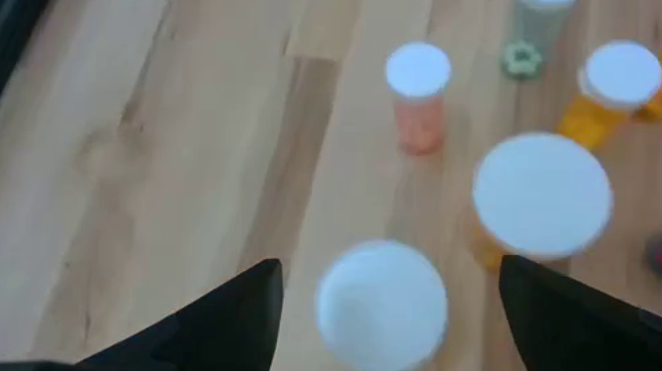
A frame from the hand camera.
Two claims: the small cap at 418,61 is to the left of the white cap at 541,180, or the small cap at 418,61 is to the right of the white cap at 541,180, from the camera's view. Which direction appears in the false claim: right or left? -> right
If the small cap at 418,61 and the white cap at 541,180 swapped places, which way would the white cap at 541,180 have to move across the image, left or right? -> left
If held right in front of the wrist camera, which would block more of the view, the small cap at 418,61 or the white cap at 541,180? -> the white cap
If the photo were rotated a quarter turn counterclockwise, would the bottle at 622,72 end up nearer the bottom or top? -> top
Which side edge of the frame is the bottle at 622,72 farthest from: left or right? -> left
